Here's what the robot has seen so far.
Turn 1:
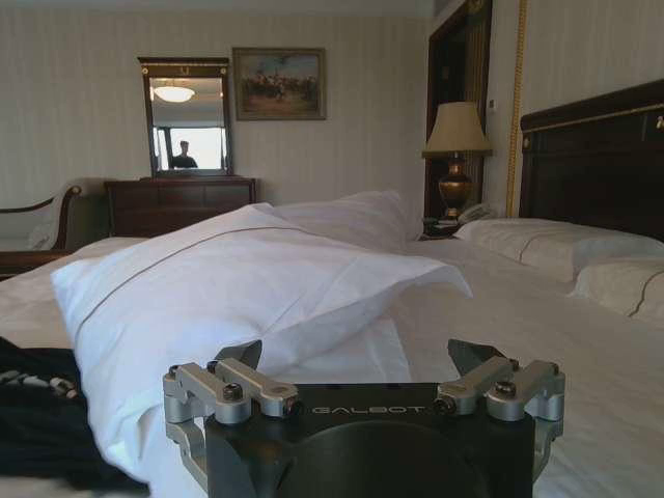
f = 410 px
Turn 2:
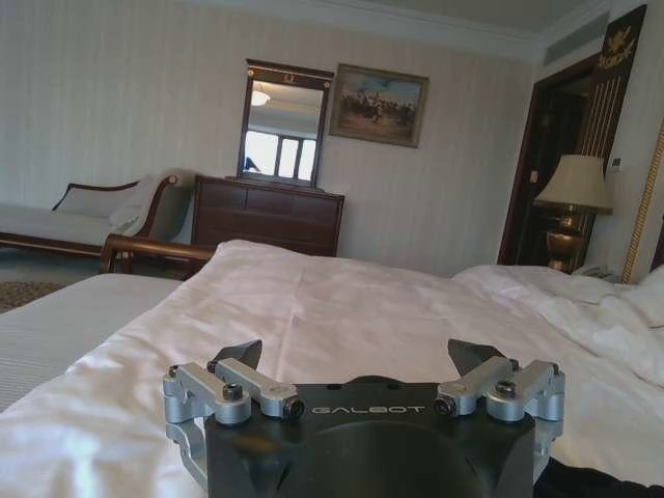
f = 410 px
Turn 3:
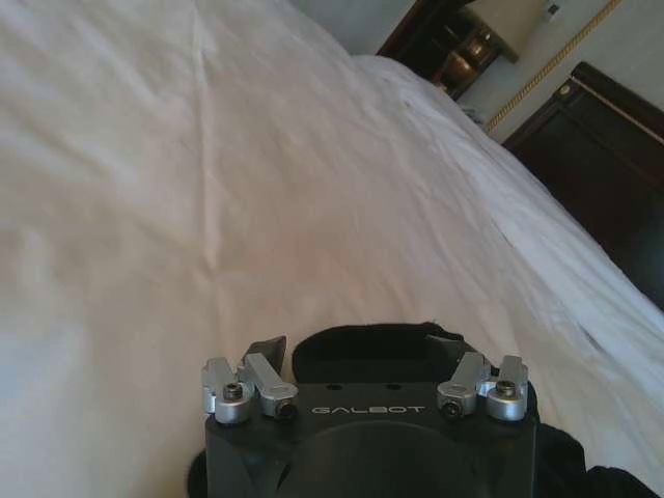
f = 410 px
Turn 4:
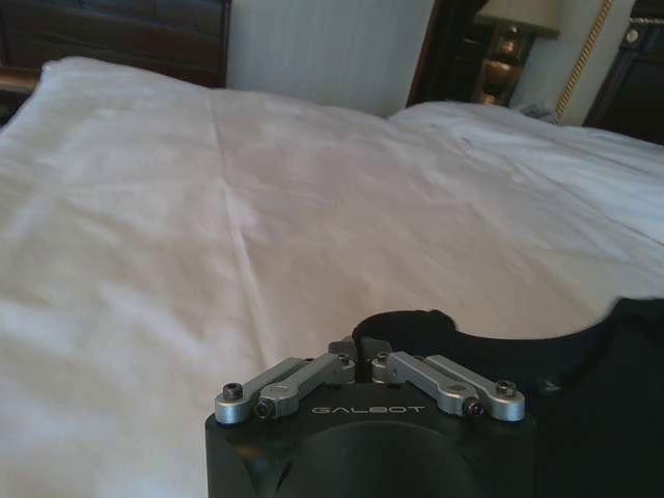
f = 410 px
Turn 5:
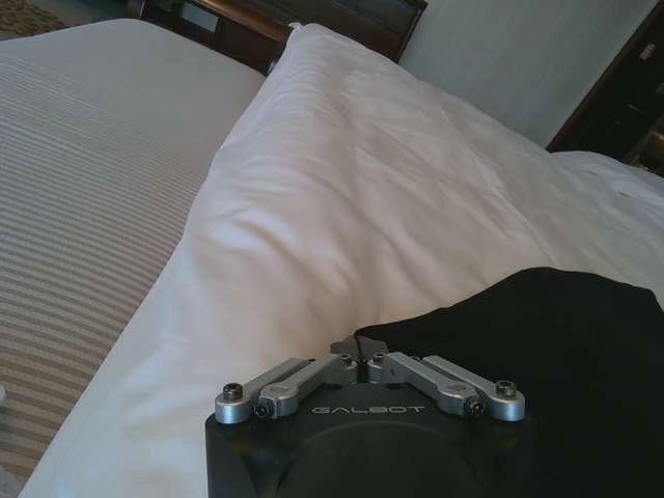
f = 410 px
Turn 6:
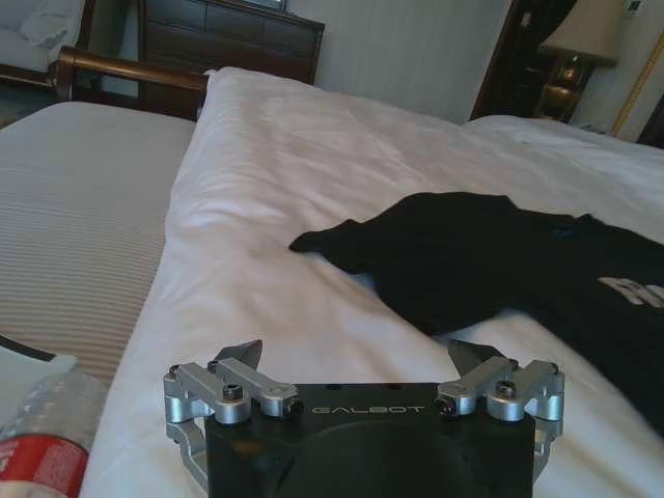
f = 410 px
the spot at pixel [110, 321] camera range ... 19.0in.
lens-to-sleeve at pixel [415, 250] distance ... 15.0in.
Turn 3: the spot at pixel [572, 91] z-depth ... 77.5in.
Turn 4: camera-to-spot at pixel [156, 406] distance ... 9.2in.
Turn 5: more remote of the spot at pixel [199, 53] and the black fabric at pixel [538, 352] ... The spot at pixel [199, 53].
